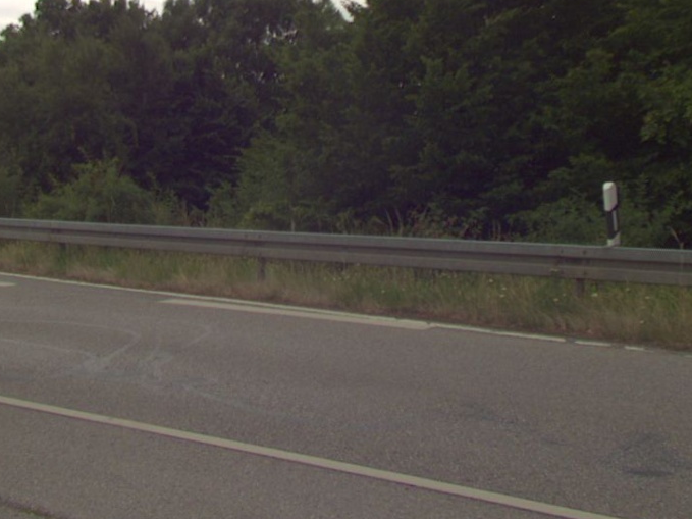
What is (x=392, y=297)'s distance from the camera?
1051cm

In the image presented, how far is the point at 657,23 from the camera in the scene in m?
18.2

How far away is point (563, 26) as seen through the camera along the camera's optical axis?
1886 cm

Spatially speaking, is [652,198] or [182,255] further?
[652,198]

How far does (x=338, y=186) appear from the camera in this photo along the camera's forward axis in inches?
750

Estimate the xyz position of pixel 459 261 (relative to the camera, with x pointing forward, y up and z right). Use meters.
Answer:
(10.60, 0.00, 1.10)

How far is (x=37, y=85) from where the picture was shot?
2541 cm

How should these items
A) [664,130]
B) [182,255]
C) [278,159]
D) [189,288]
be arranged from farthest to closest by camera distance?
1. [278,159]
2. [664,130]
3. [182,255]
4. [189,288]

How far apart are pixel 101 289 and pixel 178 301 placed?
1.71 meters

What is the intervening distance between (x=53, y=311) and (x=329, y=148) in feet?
28.4

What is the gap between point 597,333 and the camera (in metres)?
9.19

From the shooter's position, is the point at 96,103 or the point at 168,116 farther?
the point at 168,116

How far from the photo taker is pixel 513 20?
59.1 feet

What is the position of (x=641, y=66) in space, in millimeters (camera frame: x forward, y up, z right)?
(17692, 3163, 4854)

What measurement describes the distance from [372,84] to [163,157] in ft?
41.5

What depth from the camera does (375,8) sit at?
737 inches

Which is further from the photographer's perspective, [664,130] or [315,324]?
[664,130]

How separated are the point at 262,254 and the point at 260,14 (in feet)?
88.7

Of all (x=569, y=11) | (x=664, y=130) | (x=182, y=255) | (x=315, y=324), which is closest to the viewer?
(x=315, y=324)

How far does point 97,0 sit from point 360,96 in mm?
26951

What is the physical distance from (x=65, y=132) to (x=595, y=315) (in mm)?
17752

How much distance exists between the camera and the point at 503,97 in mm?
17503

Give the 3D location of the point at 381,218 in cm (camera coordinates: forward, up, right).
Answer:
(1853, 73, 60)
